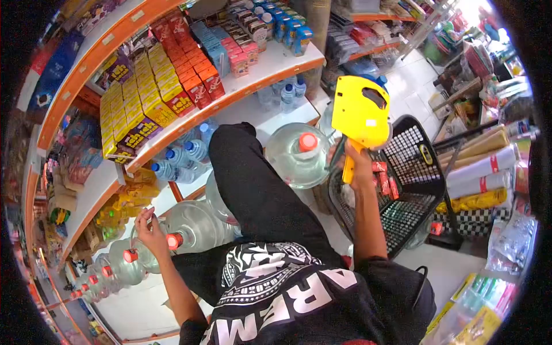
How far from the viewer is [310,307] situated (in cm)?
16.9

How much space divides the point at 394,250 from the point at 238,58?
2.905 ft

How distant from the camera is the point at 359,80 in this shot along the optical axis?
291mm

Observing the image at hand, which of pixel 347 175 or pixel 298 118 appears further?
pixel 298 118

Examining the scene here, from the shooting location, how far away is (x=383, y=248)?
31.6 centimetres

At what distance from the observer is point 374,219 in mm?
330

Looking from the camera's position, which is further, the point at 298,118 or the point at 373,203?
the point at 298,118

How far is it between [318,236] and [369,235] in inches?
6.71

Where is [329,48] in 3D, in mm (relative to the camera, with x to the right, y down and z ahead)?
(300, -684, 738)

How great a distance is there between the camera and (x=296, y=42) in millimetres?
473

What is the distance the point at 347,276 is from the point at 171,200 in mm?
956

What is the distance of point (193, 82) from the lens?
0.397 metres

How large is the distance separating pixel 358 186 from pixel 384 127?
0.140 metres

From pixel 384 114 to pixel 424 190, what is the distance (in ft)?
2.180

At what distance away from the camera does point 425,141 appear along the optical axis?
1.818 ft

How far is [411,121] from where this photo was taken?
566mm

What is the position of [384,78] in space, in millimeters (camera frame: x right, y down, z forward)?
(590, -519, 700)

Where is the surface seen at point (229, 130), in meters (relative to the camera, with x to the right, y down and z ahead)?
(-0.126, -0.127, 0.474)

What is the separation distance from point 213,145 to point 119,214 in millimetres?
789

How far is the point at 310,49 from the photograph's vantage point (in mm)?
553
